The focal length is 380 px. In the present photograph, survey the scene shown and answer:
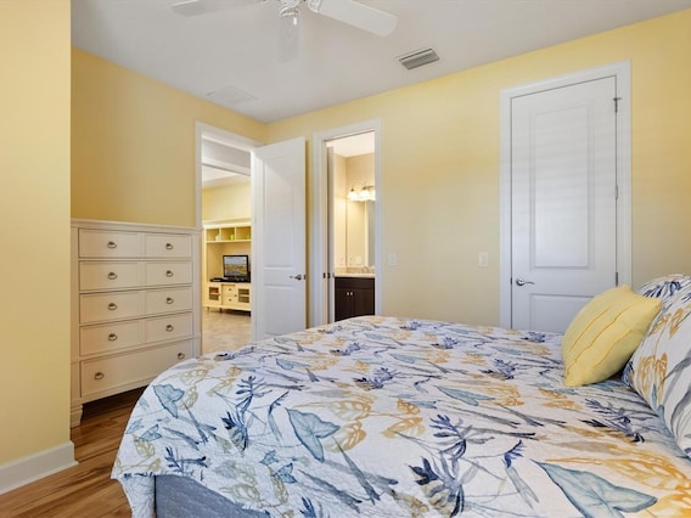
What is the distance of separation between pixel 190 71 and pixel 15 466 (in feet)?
9.50

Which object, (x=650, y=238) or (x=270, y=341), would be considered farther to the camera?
(x=650, y=238)

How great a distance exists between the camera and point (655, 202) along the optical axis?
245 cm

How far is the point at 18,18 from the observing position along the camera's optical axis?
1.85 m

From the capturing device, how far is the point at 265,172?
4.18 meters

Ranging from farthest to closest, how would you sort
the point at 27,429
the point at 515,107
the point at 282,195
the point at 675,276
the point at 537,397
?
the point at 282,195, the point at 515,107, the point at 27,429, the point at 675,276, the point at 537,397

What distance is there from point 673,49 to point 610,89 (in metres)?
0.38

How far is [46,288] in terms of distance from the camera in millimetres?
1949

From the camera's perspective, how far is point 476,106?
3098 mm

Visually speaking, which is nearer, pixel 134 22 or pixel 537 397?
pixel 537 397

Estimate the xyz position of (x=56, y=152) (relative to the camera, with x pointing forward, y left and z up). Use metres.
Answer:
(1.98, 1.49, 0.55)

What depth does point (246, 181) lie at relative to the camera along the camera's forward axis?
25.5 feet

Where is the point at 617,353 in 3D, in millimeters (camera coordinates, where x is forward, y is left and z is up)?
(1102, -801, -278)

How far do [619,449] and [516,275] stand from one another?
2.34m

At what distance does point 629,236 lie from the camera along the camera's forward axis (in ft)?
8.31

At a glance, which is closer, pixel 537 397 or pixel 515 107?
pixel 537 397

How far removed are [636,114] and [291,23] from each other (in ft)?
7.60

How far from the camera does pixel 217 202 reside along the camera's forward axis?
834cm

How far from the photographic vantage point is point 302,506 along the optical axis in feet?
3.07

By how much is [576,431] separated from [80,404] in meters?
2.81

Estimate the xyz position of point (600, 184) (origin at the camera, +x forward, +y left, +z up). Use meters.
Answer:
(2.62, -1.78, 0.52)

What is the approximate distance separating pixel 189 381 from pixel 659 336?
1.35 metres

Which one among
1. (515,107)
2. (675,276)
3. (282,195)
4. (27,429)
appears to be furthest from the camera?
(282,195)
